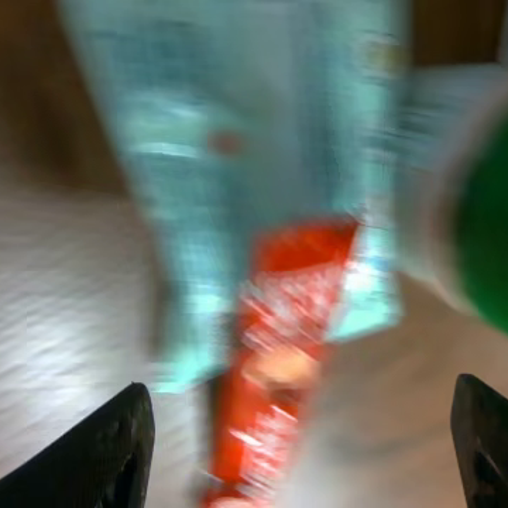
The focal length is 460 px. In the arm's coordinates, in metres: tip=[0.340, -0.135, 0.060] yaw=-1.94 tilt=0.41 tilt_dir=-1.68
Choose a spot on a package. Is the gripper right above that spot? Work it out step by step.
Package: at (289, 295)
Where the gripper would land: (239, 335)
Offset right in the picture ≈ 0.014 m
Offset up in the picture ≈ 0.012 m
Picture right, in the arm's axes = (cos(yaw), sin(yaw)) = (cos(-1.94), sin(-1.94)) = (-0.361, -0.933)
Picture up, in the arm's axes = (-sin(yaw), cos(yaw)) = (0.933, -0.361)
Move = offset right · picture right + offset up · picture up = 0.014 · (-0.361, -0.933) + 0.012 · (0.933, -0.361) = (0.006, -0.017) m
Goal = tip + move = (0.340, -0.135) + (0.006, -0.017) = (0.346, -0.152) m
Distance to move = √(0.006² + (-0.017)²) = 0.018 m
Lined up (within 0.02 m)? 0.018 < 0.02, so yes
